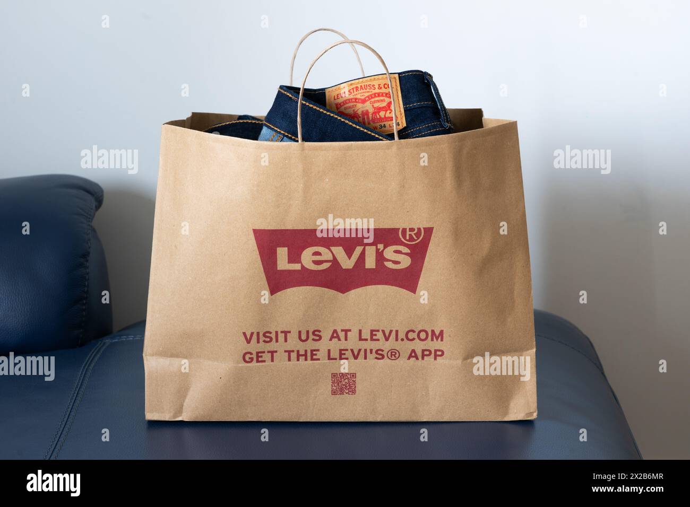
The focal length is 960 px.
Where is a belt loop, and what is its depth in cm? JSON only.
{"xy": [438, 101], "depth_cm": 105.9}
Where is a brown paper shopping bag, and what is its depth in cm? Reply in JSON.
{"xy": [339, 278], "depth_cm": 98.5}
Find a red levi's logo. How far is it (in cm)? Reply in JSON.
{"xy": [342, 259], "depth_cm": 98.1}
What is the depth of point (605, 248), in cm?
146.3
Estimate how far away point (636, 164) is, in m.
1.425
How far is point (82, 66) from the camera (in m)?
1.442
